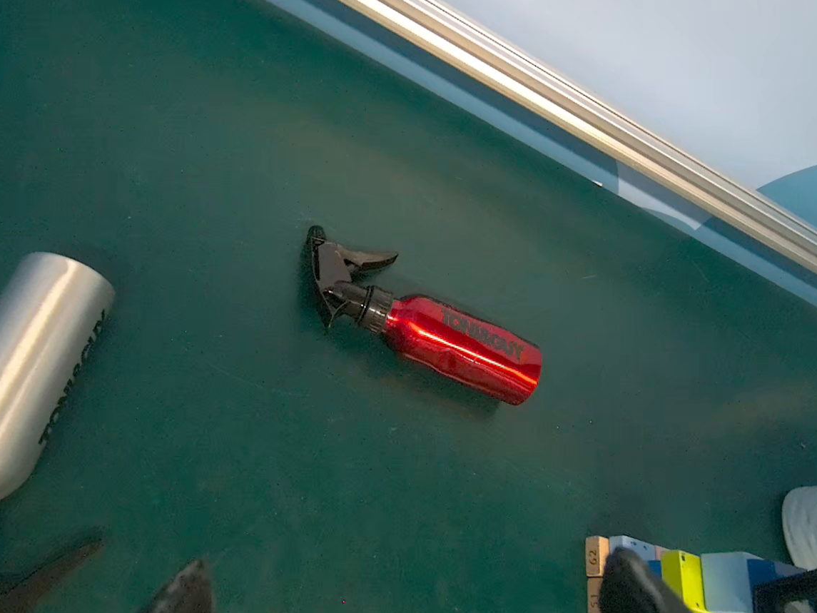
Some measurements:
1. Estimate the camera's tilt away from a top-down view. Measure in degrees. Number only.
36
